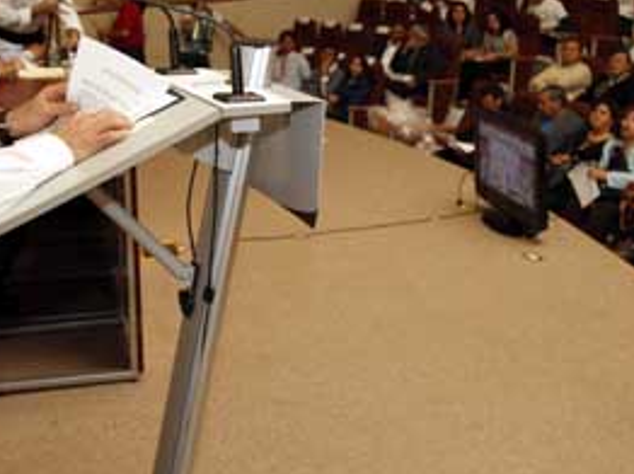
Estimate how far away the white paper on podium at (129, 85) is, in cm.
170.4
